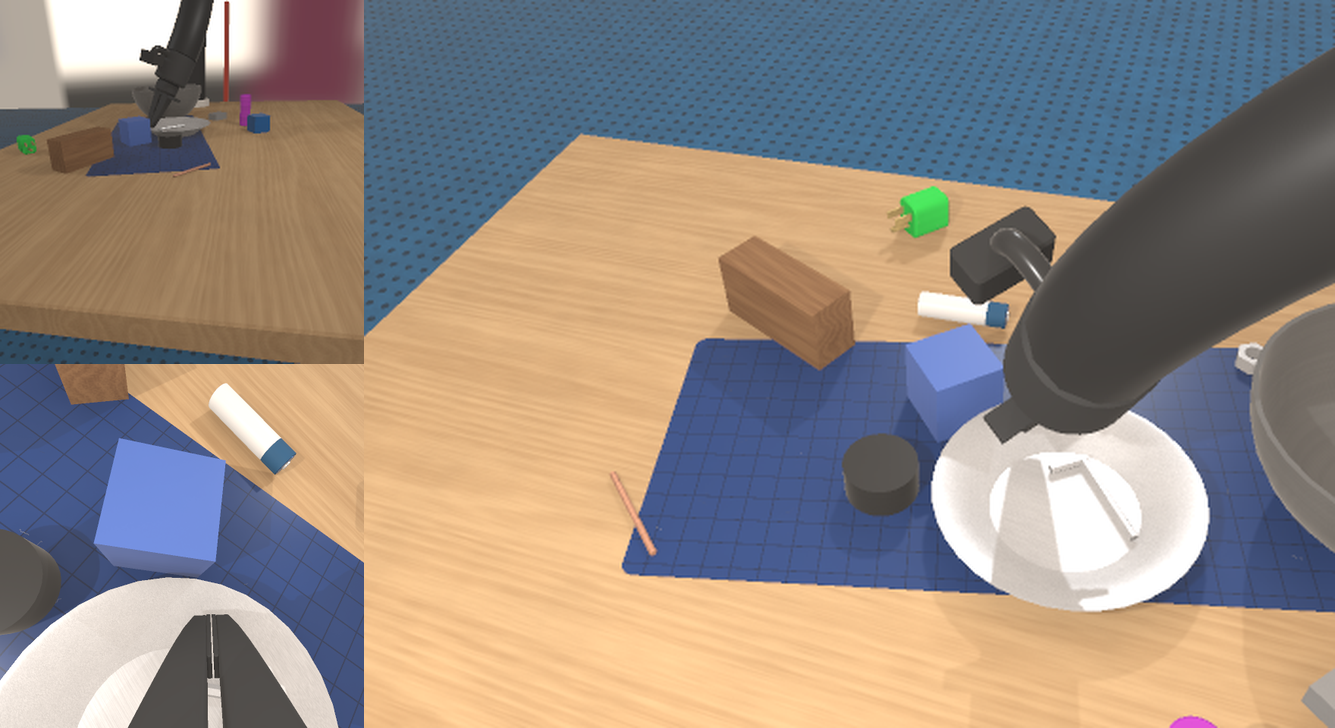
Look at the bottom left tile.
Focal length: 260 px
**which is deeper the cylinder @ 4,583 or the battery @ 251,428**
The battery, I'd say.

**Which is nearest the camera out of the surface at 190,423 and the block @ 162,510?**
the block @ 162,510

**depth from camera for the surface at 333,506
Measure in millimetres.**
Depth: 169 millimetres.

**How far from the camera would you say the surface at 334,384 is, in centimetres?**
19.8 centimetres.

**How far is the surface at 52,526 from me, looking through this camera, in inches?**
Roughly 5.8 inches from the viewpoint.

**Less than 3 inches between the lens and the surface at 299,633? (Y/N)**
N

